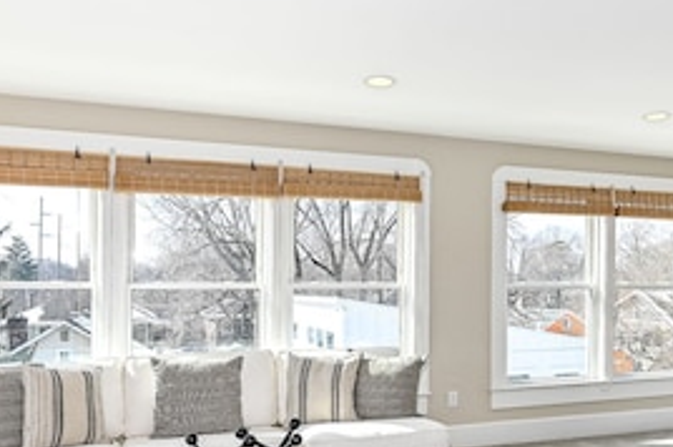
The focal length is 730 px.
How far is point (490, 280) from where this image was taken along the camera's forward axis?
219 inches

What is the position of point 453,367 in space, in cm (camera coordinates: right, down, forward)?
(90, 110, 542)

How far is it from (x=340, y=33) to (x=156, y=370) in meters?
2.15

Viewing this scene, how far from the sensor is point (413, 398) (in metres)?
4.60

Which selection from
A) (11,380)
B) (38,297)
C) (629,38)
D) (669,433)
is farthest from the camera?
(669,433)

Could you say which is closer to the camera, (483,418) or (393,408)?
(393,408)

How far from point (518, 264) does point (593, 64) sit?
2.30m

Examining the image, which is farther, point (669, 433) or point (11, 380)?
point (669, 433)

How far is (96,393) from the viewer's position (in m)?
4.10

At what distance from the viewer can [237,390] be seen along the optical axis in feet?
14.1

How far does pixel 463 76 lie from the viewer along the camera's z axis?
4045 millimetres

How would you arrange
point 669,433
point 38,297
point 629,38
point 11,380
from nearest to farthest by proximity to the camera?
point 629,38 → point 11,380 → point 38,297 → point 669,433

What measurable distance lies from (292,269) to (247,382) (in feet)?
3.09

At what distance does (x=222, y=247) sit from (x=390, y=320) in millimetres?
1315

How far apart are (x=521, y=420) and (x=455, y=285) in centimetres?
122

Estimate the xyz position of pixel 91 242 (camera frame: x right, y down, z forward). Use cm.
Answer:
(-149, 14, 482)

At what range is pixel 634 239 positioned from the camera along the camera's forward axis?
6.09 metres

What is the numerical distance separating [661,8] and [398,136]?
104 inches

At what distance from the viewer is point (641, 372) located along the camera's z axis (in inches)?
237

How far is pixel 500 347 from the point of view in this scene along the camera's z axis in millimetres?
5541

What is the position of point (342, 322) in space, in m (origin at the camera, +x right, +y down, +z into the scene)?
(0.07, 0.72, 5.23)

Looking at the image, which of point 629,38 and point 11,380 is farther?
point 11,380

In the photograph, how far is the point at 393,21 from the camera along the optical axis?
328cm
